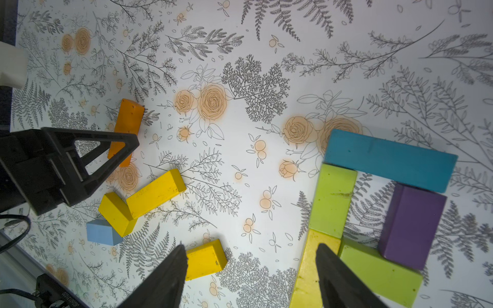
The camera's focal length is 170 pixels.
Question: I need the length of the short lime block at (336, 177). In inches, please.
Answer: 2.3 inches

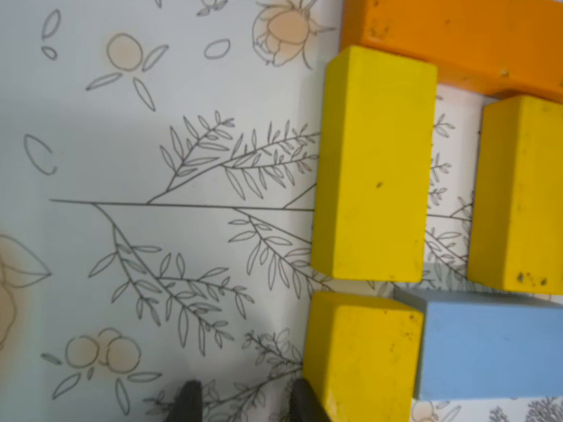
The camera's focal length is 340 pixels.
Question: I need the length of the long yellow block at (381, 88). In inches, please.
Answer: 2.4 inches

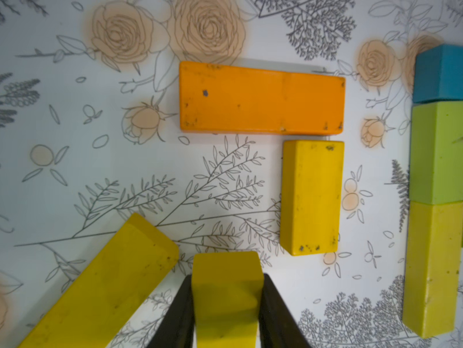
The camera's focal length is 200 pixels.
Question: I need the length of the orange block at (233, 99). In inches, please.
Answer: 3.4 inches

